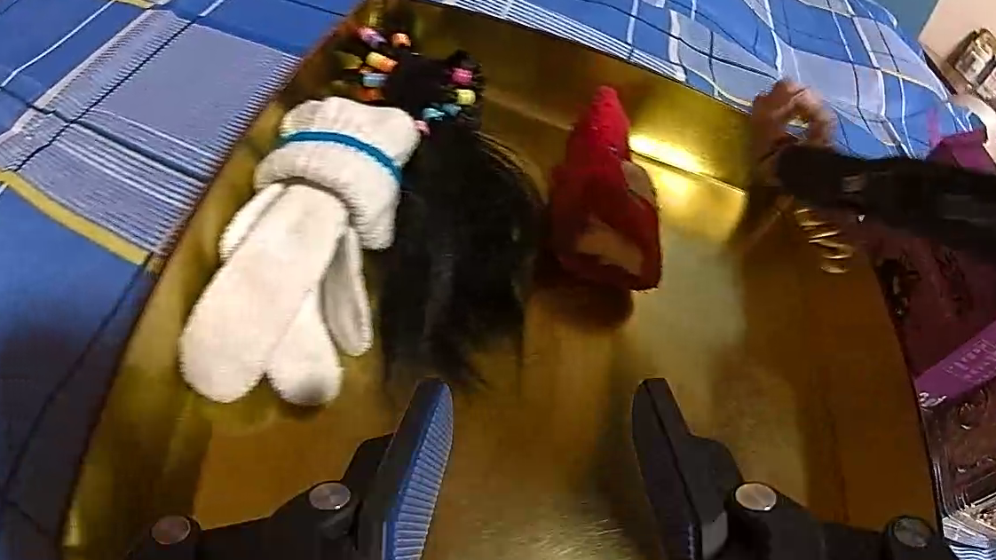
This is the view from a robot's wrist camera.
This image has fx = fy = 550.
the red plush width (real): 4 cm
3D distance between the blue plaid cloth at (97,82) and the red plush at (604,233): 27 cm
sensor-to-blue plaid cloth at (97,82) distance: 21 cm
